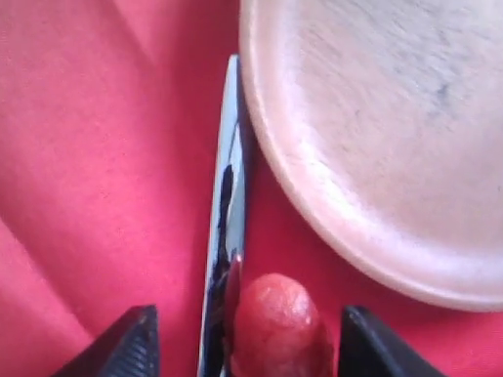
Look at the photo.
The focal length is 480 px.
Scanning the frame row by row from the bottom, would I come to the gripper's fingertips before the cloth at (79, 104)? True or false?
True.
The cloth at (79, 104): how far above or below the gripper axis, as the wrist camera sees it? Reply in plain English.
5.3 cm up in the wrist view.
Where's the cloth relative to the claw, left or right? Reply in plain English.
Left for the cloth.
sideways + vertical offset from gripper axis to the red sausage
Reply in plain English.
The offset is 0.6 cm right and 0.2 cm down.
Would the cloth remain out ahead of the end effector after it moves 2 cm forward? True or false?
True
